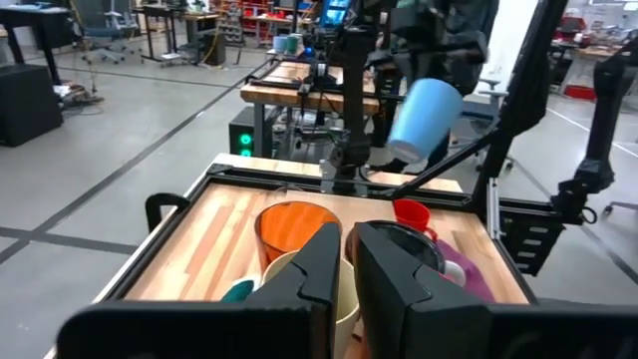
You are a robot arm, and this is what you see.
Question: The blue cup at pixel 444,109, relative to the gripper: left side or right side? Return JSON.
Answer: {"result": "right"}

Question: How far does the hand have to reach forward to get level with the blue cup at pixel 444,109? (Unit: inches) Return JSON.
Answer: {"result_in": 15.5}

